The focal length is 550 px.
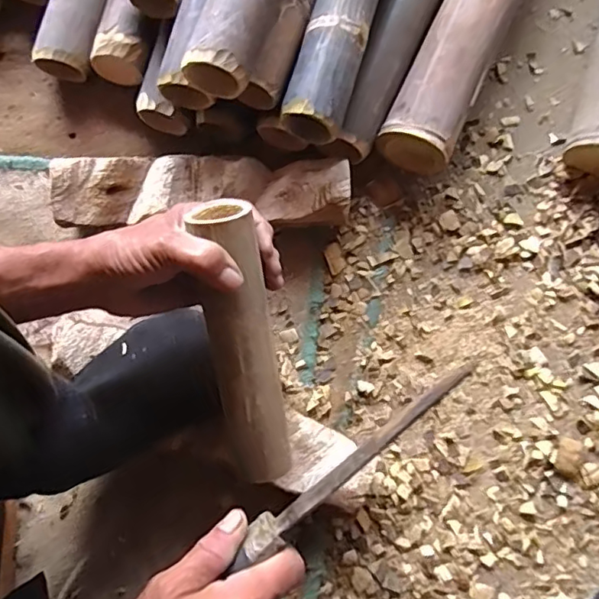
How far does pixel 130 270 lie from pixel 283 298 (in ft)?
0.710

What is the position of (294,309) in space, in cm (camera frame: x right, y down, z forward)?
(-0.6, 0.8, 58.3)

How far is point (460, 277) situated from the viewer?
0.598m

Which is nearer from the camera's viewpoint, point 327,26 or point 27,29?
point 327,26

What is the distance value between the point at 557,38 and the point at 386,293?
37.2 cm

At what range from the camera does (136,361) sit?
492 mm

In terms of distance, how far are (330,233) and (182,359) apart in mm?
208

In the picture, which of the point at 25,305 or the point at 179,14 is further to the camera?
the point at 179,14

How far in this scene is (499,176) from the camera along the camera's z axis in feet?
2.011

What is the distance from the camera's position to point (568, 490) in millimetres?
583

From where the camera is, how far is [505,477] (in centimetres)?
58.0

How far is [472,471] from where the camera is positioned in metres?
0.579

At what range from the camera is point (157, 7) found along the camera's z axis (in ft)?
1.730

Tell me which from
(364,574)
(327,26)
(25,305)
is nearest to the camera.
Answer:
(25,305)

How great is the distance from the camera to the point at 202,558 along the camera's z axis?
1.223 feet

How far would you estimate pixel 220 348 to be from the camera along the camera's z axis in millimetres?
439

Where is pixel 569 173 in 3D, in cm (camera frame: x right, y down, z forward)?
(29.8, -14.1, 60.9)

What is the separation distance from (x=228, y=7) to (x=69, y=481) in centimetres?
42.8

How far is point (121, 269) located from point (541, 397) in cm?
44.3

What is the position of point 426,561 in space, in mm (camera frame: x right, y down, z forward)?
(123, 254, 564)

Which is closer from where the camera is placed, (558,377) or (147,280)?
(147,280)

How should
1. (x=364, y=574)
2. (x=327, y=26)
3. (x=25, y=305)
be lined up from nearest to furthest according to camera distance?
1. (x=25, y=305)
2. (x=327, y=26)
3. (x=364, y=574)

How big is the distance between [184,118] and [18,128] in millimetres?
196
